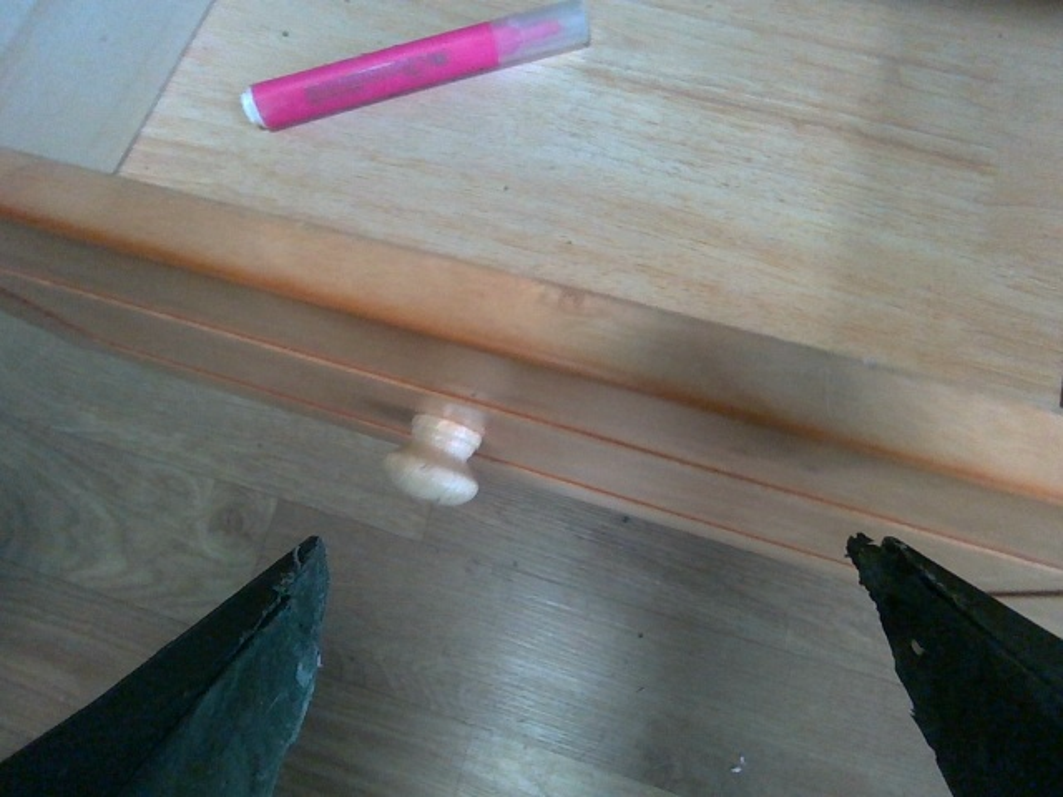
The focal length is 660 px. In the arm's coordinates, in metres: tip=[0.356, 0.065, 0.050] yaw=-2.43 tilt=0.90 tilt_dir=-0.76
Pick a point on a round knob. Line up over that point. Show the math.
Round knob: at (426, 469)
Where the gripper would land: (603, 642)
Gap right in the picture ≈ -0.040 m
Gap up in the picture ≈ 0.029 m
Picture right, in the arm's axes = (cos(yaw), sin(yaw)) = (cos(-2.43), sin(-2.43)) = (-0.757, -0.653)
Picture up, in the arm's axes = (-sin(yaw), cos(yaw)) = (0.653, -0.757)
Move = gap right × picture right + gap up × picture up = -0.040 × (-0.757, -0.653) + 0.029 × (0.653, -0.757) = (0.049, 0.004) m
Target = tip + move = (0.356, 0.065) + (0.049, 0.004) = (0.405, 0.069) m
Length of the move = √(0.049² + 0.004²) = 0.049 m
Lined up before moving (within 0.02 m)? 0.049 ≥ 0.02, so no
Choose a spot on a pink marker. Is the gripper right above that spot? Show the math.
Pink marker: at (349, 83)
Where the gripper would land: (603, 642)
Gap right in the picture ≈ -0.087 m
Gap up in the picture ≈ 0.184 m
Picture right, in the arm's axes = (cos(yaw), sin(yaw)) = (cos(-2.43), sin(-2.43)) = (-0.757, -0.653)
Picture up, in the arm's axes = (-sin(yaw), cos(yaw)) = (0.653, -0.757)
Move = gap right × picture right + gap up × picture up = -0.087 × (-0.757, -0.653) + 0.184 × (0.653, -0.757) = (0.186, -0.082) m
Target = tip + move = (0.356, 0.065) + (0.186, -0.082) = (0.542, -0.017) m
Length of the move = √(0.186² + (-0.082)²) = 0.203 m
Lined up (within 0.02 m)? 0.203 ≥ 0.02, so no
